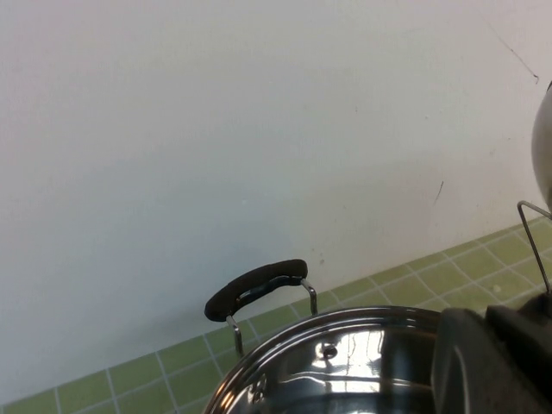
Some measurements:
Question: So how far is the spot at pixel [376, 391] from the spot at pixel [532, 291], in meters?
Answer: My estimate is 0.273m.

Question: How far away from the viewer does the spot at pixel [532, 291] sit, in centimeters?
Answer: Around 59.2cm.

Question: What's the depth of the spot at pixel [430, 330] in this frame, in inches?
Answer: About 15.5in from the camera.

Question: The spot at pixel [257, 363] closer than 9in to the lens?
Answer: No

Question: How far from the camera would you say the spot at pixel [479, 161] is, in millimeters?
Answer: Approximately 594mm.

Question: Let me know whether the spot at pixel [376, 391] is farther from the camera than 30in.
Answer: No

